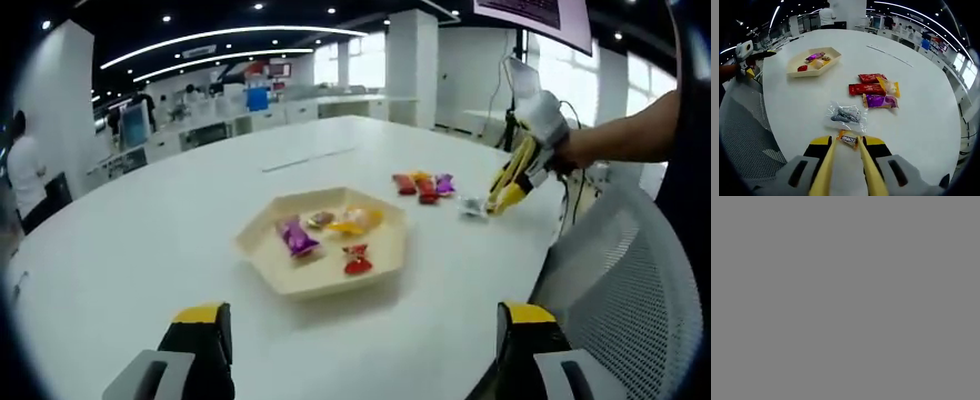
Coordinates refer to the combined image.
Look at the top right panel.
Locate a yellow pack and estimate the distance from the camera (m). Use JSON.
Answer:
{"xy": [889, 86], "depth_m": 0.200}

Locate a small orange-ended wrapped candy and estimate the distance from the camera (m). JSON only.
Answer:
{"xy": [849, 140], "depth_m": 0.135}

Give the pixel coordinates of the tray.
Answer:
(797, 70)

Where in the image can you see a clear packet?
[843, 116]

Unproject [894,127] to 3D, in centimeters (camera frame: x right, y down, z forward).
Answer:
(9.8, 5.8, 15.5)

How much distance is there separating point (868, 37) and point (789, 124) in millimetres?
867

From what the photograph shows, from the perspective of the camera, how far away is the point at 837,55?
295 mm

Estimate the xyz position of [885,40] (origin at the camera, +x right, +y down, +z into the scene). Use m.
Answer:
(0.364, -0.582, 0.644)

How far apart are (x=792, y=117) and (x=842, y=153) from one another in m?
0.132

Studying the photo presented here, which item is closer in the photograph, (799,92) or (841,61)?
(799,92)

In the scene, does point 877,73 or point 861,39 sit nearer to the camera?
point 877,73

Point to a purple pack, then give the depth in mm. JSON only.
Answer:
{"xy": [880, 101], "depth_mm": 176}

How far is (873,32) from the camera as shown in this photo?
7.780 ft

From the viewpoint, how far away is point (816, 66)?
10.15 inches

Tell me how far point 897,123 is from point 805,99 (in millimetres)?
220

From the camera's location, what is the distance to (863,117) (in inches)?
6.52

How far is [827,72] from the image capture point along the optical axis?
261 millimetres

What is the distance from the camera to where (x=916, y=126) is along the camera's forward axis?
15.1cm

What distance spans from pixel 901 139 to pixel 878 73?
190 mm

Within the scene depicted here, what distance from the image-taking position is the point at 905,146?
0.127m

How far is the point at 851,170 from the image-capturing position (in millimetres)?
107

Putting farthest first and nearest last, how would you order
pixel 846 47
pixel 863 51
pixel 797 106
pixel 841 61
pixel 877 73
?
pixel 846 47, pixel 863 51, pixel 841 61, pixel 877 73, pixel 797 106
